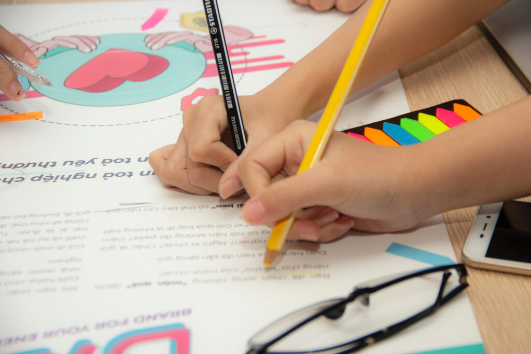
The blue sticky note strip at (418, 255) has a depth from the camera of 325 millimetres.
Physically, the blue sticky note strip at (418, 255) is about 42 millimetres in length.
